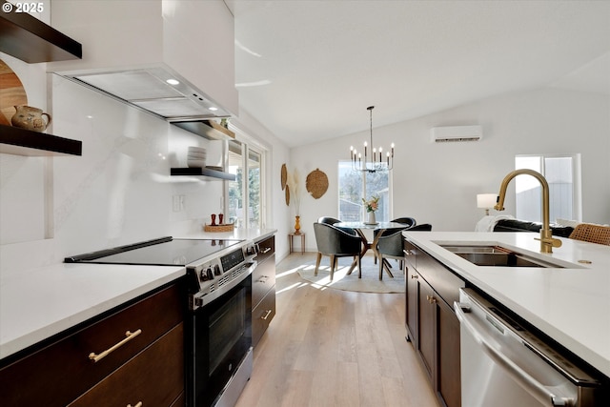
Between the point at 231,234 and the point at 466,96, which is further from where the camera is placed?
the point at 466,96

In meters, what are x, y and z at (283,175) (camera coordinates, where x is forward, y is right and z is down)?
(5.68, -0.43, -0.55)

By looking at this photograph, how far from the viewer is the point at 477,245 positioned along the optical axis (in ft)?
5.86

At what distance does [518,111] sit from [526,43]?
2723 millimetres

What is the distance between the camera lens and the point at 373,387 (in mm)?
1782

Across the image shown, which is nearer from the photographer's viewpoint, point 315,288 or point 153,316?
point 153,316

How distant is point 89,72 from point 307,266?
4.13 meters

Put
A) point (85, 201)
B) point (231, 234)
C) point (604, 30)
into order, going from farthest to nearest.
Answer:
point (604, 30), point (231, 234), point (85, 201)

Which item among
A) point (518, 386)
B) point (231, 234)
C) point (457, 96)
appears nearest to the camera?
point (518, 386)

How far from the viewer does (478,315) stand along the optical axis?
0.94m

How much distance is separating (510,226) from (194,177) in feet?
13.2

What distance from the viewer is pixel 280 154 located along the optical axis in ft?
18.3

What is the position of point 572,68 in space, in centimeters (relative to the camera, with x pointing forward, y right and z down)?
(456, 429, -217)

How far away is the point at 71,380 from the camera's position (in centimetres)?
69

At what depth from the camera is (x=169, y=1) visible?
1246mm

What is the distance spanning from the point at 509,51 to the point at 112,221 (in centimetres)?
467

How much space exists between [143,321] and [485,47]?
165 inches

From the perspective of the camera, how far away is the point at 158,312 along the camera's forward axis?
3.29 ft

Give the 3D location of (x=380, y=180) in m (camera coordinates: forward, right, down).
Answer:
(6.20, 1.65, -0.50)

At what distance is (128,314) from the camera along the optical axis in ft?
2.82

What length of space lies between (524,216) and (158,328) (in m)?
6.72

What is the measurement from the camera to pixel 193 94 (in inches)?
60.5
